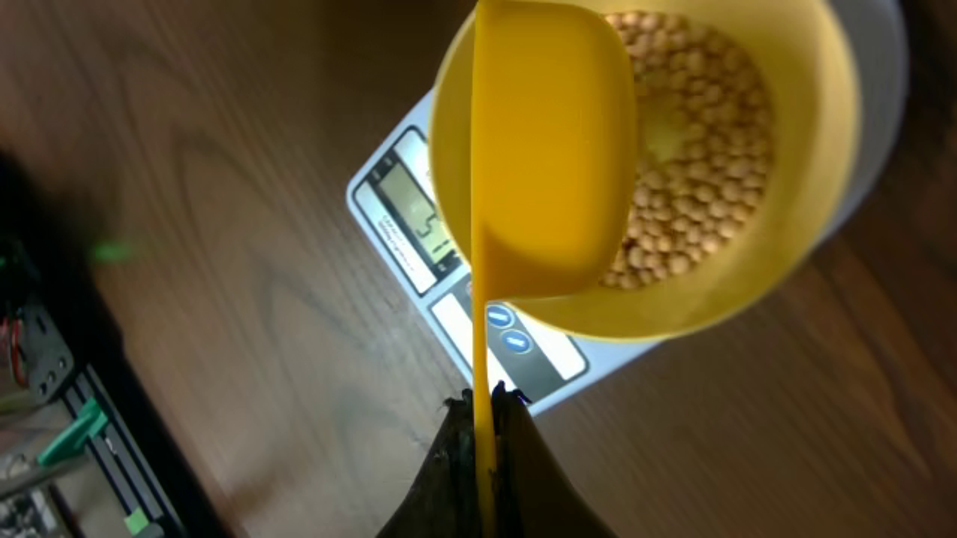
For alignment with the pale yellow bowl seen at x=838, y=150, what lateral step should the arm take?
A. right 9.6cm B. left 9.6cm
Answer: A.
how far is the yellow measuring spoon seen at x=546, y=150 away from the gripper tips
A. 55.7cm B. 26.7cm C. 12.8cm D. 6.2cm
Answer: D.
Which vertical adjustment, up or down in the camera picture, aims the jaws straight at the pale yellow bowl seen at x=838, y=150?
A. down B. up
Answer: B.
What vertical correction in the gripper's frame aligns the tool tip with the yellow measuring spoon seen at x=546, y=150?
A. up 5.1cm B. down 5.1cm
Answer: A.
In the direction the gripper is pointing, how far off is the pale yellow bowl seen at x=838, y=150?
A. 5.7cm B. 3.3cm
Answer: A.
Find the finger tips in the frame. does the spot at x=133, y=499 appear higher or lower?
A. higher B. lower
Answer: B.
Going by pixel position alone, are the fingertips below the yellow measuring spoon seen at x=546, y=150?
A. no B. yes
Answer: B.
